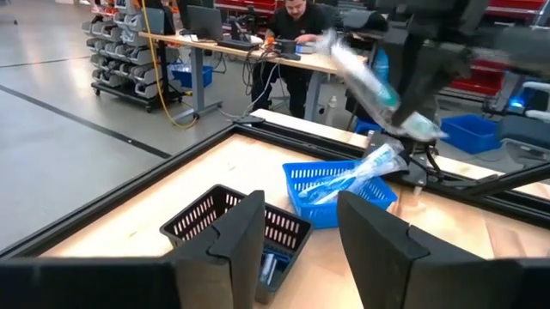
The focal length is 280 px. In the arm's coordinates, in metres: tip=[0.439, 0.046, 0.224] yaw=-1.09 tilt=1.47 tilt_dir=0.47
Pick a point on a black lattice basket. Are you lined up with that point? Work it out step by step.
Black lattice basket: pixel (282, 230)
Where the gripper would land, going straight down: below the image
Error right in the image ≈ 0.019 m
Error up in the image ≈ 0.203 m
Image right, in the arm's axes = (cos(yaw), sin(yaw)) = (cos(-1.09), sin(-1.09)) = (0.462, -0.887)
Image up, in the arm's axes = (-sin(yaw), cos(yaw)) = (0.887, 0.462)
Move = error right * image right + error up * image up = 0.019 * (0.462, -0.887) + 0.203 * (0.887, 0.462) = (0.189, 0.077) m
New position = tip + move = (0.439, 0.046) + (0.189, 0.077) = (0.628, 0.123) m
Length of the move = sqrt(0.189^2 + 0.077^2) = 0.204 m
Lined up (within 0.02 m)? 0.204 >= 0.02, so no
